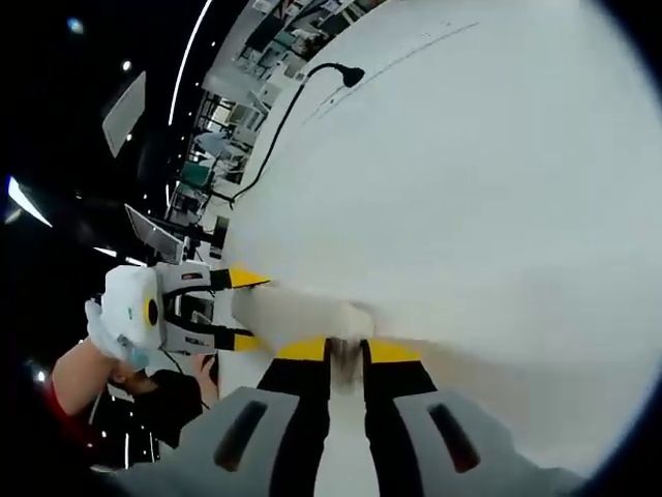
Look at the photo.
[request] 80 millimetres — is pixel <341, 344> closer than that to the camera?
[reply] Nope
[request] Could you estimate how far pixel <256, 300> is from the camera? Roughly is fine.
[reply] 218 millimetres
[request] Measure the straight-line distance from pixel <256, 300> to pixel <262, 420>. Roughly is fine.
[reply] 188 millimetres
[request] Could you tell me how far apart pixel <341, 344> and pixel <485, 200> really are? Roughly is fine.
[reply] 115 millimetres
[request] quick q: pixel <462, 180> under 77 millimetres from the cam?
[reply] Nope
